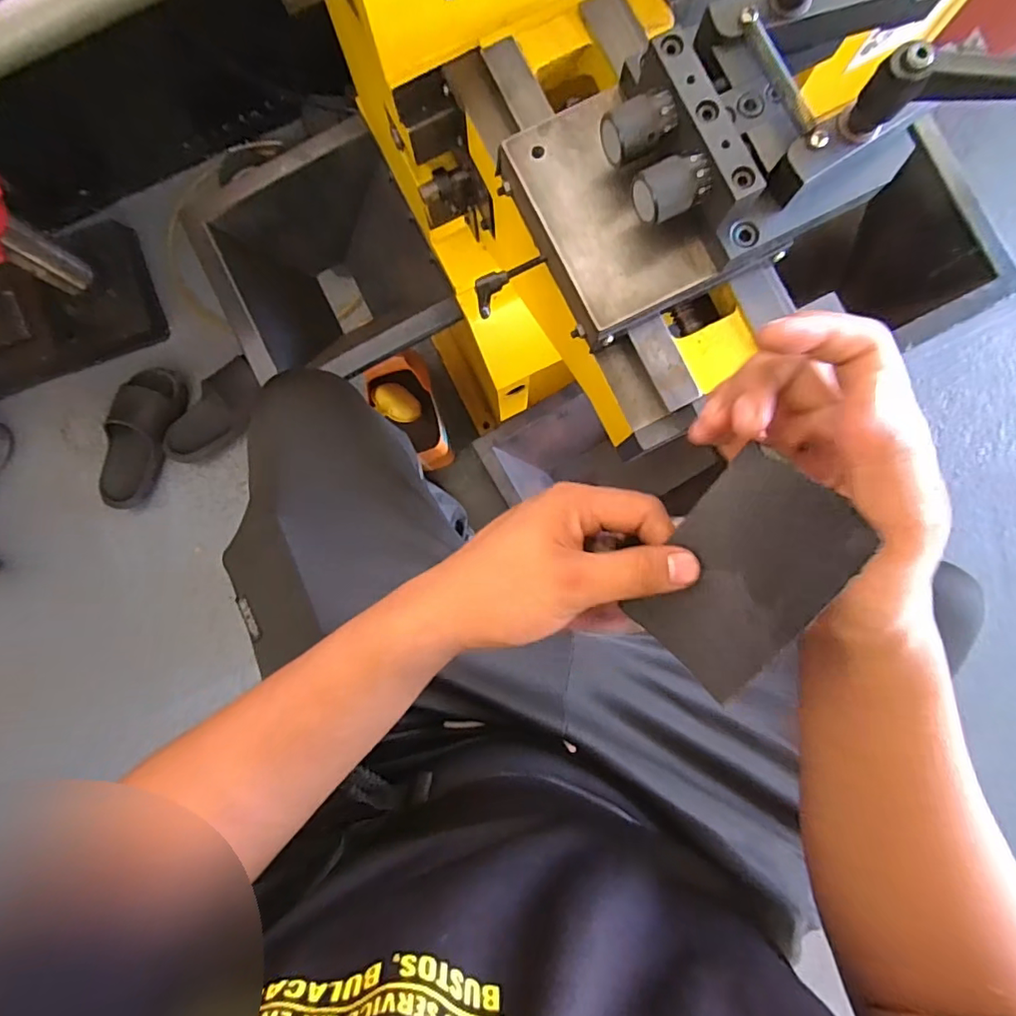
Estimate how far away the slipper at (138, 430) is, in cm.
101.1
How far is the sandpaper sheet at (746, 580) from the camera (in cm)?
24.6
